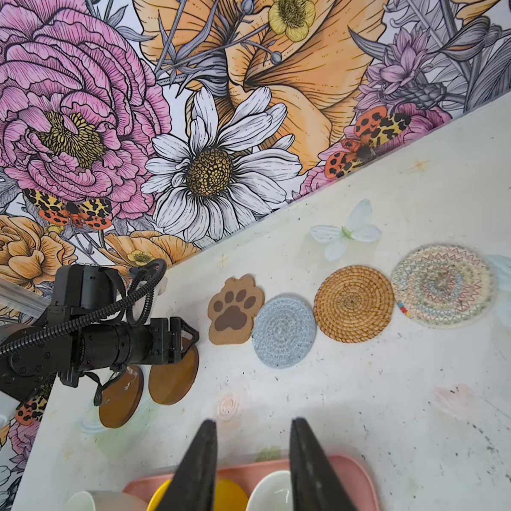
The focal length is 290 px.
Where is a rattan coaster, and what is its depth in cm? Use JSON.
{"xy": [443, 279], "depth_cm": 34.4}
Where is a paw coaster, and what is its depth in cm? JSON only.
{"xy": [236, 304], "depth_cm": 50.5}
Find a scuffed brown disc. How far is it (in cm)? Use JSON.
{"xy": [355, 295], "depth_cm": 39.5}
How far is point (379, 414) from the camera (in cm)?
31.8
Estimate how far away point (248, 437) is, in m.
0.385
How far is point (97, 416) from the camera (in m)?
0.572
